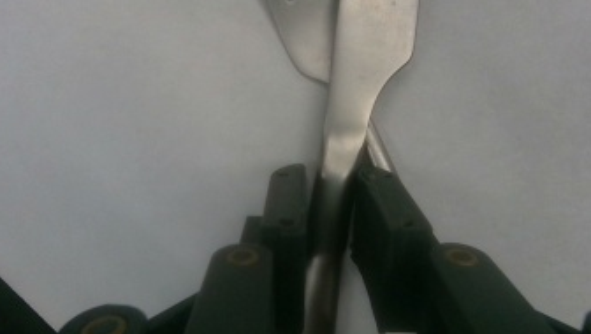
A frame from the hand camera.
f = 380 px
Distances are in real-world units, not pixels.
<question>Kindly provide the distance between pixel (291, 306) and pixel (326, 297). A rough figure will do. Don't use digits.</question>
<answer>Two centimetres.</answer>
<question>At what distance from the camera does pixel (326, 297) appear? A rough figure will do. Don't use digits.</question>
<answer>Nine centimetres.</answer>
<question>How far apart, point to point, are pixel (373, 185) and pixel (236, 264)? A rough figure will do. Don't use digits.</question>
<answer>Three centimetres.</answer>
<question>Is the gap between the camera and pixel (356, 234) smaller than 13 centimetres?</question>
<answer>Yes.</answer>
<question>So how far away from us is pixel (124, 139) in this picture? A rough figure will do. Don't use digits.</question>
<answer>Eleven centimetres.</answer>
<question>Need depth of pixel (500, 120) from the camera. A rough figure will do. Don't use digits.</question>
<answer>Eleven centimetres.</answer>
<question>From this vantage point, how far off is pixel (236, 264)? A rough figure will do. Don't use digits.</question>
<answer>Six centimetres.</answer>
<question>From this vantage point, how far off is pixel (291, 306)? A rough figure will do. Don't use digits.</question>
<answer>Seven centimetres.</answer>
